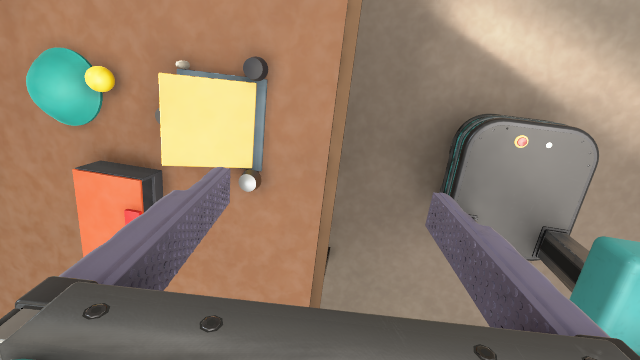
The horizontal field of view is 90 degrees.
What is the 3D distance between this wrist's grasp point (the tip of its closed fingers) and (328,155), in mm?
564

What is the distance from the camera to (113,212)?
803mm

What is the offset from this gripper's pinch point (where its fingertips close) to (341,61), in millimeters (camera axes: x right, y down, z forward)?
(40, -270, 494)

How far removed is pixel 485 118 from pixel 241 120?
1.007 metres

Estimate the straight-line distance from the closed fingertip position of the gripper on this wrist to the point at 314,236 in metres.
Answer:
0.643

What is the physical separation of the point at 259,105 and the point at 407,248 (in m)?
1.239

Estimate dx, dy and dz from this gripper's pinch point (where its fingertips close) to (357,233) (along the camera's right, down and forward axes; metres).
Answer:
(0.193, 0.273, 1.503)

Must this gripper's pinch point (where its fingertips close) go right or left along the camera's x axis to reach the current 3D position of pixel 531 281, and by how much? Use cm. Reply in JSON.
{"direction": "right", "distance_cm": 7.1}

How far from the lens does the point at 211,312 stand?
0.232 feet

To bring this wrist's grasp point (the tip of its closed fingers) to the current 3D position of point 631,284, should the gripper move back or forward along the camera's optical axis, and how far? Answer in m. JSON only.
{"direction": "forward", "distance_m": 0.276}

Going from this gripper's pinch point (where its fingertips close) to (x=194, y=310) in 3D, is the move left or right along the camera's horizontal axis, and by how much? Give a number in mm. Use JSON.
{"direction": "left", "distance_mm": 34}

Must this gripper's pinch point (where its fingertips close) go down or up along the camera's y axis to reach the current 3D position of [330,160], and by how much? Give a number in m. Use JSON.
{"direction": "up", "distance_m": 0.058}

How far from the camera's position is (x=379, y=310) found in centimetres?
182.8

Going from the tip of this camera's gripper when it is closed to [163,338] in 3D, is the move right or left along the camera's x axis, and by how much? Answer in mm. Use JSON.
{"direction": "left", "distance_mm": 37}

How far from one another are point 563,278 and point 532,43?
940 mm

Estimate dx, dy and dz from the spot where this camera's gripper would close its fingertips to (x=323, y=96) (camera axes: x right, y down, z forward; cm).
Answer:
(0.1, -20.1, 52.3)

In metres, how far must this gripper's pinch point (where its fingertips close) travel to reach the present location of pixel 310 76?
0.570

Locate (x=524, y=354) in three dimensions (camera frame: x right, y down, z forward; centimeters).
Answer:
(4.4, 3.8, 7.0)

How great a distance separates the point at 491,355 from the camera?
68 mm

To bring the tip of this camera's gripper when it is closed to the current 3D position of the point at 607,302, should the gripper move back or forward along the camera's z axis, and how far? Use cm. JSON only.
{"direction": "forward", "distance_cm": 29.8}
